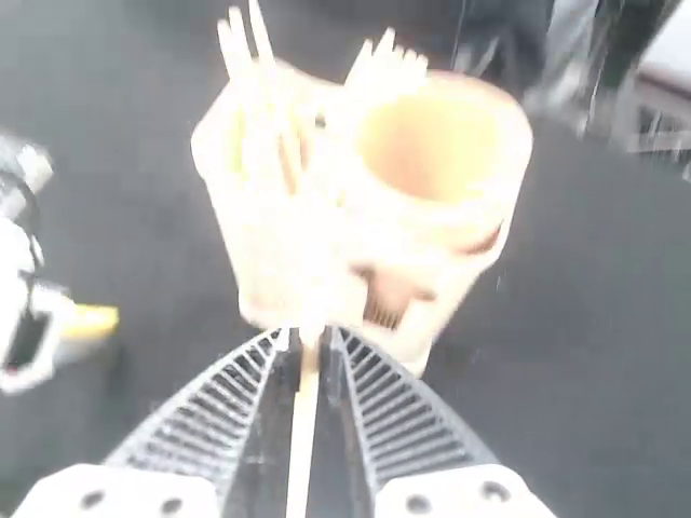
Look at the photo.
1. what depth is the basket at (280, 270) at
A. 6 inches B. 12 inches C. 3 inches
B.
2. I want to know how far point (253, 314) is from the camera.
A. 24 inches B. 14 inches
B.
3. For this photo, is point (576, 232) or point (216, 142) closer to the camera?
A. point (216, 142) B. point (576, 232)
A.
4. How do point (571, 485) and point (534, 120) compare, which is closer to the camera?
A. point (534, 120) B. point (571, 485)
B.
